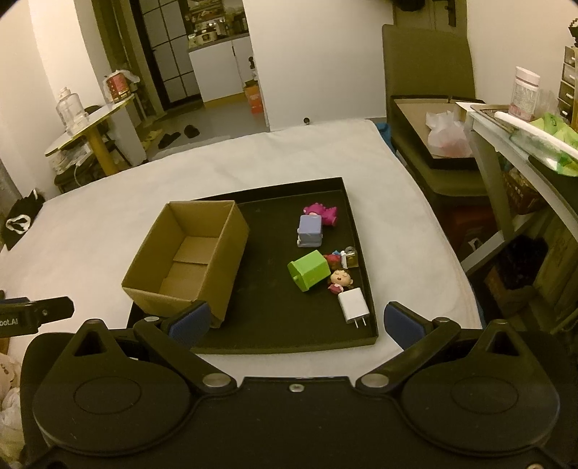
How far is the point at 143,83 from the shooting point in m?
2.47

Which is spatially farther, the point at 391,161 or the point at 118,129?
the point at 118,129

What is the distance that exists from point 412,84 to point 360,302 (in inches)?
30.50

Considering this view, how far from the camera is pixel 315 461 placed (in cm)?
3.4

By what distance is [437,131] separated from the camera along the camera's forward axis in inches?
23.79

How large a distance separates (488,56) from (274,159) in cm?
83.2

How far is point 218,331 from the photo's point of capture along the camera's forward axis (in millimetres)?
381

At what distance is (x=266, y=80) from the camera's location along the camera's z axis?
1438mm

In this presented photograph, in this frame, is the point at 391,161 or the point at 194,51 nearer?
the point at 391,161

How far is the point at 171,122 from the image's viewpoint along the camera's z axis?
245.2 cm

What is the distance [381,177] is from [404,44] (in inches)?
21.27

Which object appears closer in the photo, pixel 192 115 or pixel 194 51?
pixel 194 51

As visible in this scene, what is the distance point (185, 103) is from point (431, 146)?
3.17 metres

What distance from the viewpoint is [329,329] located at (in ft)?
1.19

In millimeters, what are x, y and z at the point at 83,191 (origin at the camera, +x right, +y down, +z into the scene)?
(-879, -197, 849)

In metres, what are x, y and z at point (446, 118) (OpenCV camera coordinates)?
(0.417, -0.336, 0.614)

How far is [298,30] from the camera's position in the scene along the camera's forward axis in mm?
1208

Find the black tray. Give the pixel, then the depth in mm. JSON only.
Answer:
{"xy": [289, 343], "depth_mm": 356}

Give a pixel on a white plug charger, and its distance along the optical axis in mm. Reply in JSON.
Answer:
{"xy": [353, 302], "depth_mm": 374}
